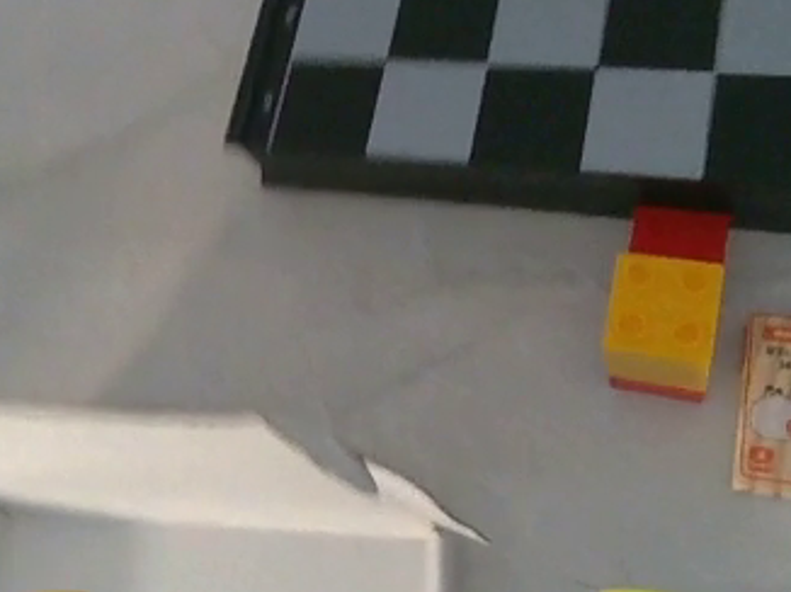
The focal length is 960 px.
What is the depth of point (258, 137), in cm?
37.6
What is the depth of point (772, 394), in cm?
31.2
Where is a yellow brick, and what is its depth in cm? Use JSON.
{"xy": [663, 314], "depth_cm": 28.6}
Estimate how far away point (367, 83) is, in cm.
36.8
